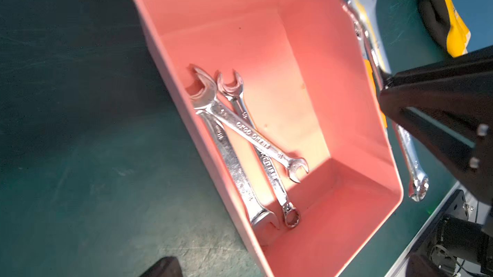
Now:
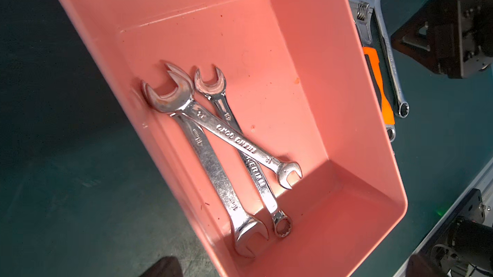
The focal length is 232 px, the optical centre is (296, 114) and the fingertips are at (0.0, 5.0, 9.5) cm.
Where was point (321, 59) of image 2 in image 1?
[325, 67]
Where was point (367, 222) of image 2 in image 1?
[367, 210]
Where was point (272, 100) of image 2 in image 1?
[282, 102]
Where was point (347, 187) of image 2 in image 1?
[347, 182]
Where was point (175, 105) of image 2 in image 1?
[202, 103]
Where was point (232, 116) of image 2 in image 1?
[249, 115]
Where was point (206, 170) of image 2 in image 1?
[226, 163]
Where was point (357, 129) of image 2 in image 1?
[356, 129]
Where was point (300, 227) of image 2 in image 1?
[306, 219]
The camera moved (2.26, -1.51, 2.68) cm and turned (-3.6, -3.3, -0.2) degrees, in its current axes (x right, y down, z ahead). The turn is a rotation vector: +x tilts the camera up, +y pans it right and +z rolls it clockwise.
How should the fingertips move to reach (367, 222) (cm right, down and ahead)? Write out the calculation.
Same point in image 1: (367, 210)
Lens distortion: small
Without the rotation = (367, 210) rotated by (3.6, 3.3, 0.2) degrees = (380, 195)
Shift in y = 195 - 222 = -27 px
Pixels from centre = 195 - 114 = 81 px
Depth = (focal length * move down - pixels from centre * move ahead) / shift = (232 * (-1.51) - 81 * 2.68) / (-27) = (-350.32 - 217.08) / (-27) = -567.4 / (-27) = 21.0 cm
Right of the camera: about 6.3 cm
Down from the camera: about 9.1 cm
From the fingertips = (right, down, depth) - fingertips = (6.3, 9.1, 21.0) - (0.0, 5.0, 9.5) = (6.3, 4.1, 11.5) cm
Between the fingers? no
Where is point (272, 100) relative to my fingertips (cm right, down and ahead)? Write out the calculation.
Same point in image 1: (282, 102)
Lens distortion: small
Without the rotation = (282, 102) rotated by (3.6, 3.3, 0.2) degrees = (295, 87)
Shift in x = 295 - 272 = 23 px
Pixels from centre = 295 - 296 = -1 px
Depth = (focal length * move right - pixels from centre * move ahead) / shift = (232 * 2.26 - (-1) * 2.68) / 23 = (524.32 - (-2.68)) / 23 = 527 / 23 = 22.9 cm
Right of the camera = (x - centre x) * depth / focal length = (272 - 296) * 22.9 / 232 = -2.4 cm
Down from the camera = (y - centre y) * depth / focal length = (100 - 114) * 22.9 / 232 = -1.4 cm
From the fingertips = (right, down, depth) - fingertips = (-2.4, -1.4, 22.9) - (0.0, 5.0, 9.5) = (-2.4, -6.4, 13.4) cm
Between the fingers? no
